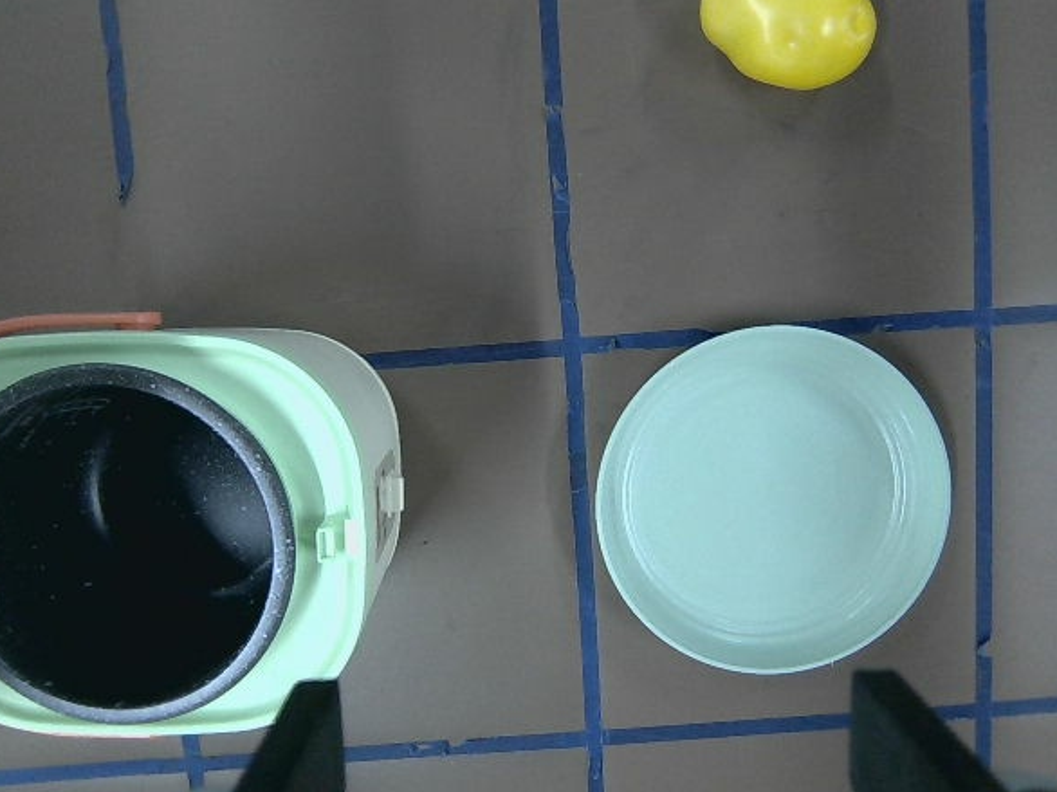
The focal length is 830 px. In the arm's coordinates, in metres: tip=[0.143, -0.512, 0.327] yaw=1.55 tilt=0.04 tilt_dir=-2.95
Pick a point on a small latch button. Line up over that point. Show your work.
Small latch button: at (390, 495)
Where the gripper would land: (556, 459)
Offset right in the image: about -0.083 m
Offset up in the image: about -0.005 m
Image right, in the arm's axes = (cos(yaw), sin(yaw)) = (cos(1.55), sin(1.55)) = (0.021, 1.000)
Image up, in the arm's axes = (-sin(yaw), cos(yaw)) = (-1.000, 0.021)
Move = offset right * image right + offset up * image up = -0.083 * (0.021, 1.000) + (-0.005) * (-1.000, 0.021) = (0.003, -0.083) m
Goal = tip + move = (0.143, -0.512) + (0.003, -0.083) = (0.146, -0.595) m
Distance to move = sqrt(0.003^2 + (-0.083)^2) = 0.083 m
Lined up already (within 0.02 m)? 0.083 >= 0.02, so no
